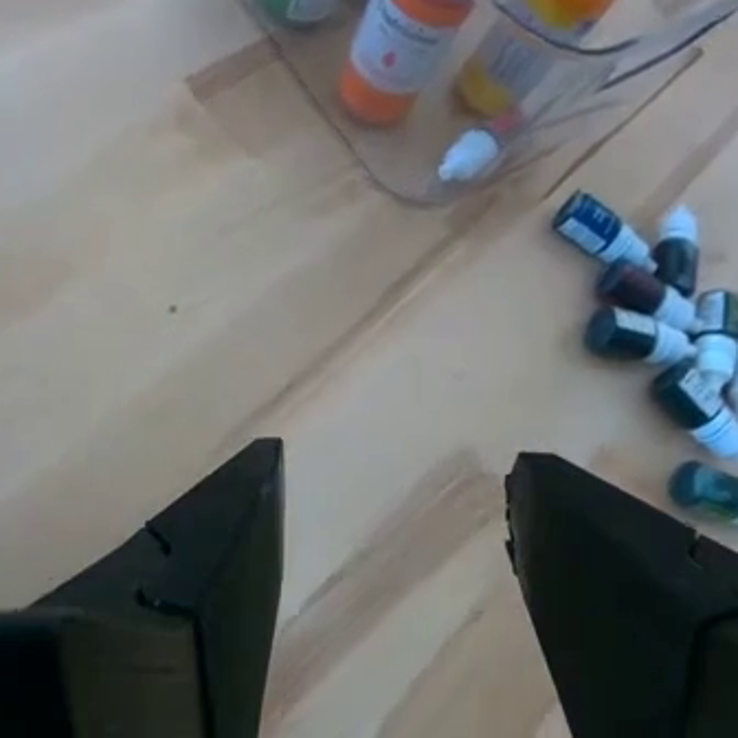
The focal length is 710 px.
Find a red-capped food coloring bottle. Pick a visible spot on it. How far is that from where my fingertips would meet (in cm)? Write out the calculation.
Where the fingertips would meet: at (406, 474), depth ≈ 11.0 cm
Red-capped food coloring bottle: at (405, 36), depth ≈ 26.2 cm
Ahead = object depth - fingertip depth = 26.2 - 11.0 = 15.2 cm
Right of the fingertips ≈ 1.4 cm
Down from the fingertips ≈ -13.5 cm
Distance = √(ahead² + right² + down²) = √(15.2² + 1.4² + (-13.5)²) = 20.4 cm
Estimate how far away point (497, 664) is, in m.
0.24
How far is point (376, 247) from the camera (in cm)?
28.7
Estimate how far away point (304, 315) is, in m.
0.27
